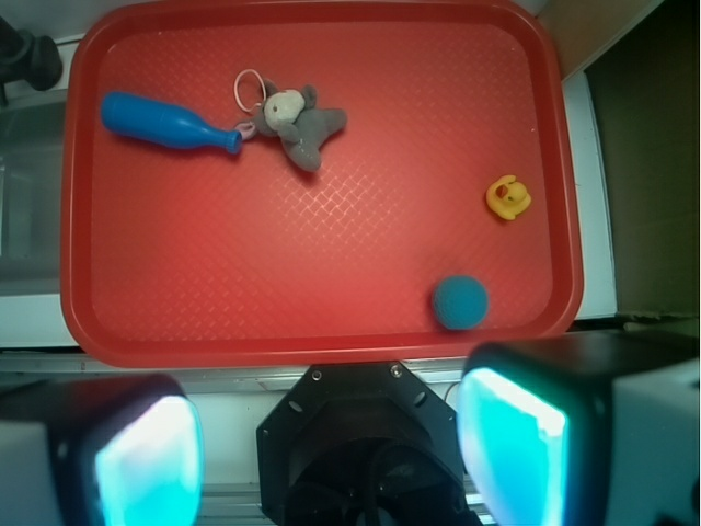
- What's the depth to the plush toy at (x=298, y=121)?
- approximately 24.9 cm
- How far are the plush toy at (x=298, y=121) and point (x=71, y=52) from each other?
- approximately 22.5 cm
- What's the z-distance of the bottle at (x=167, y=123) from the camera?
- approximately 25.9 cm
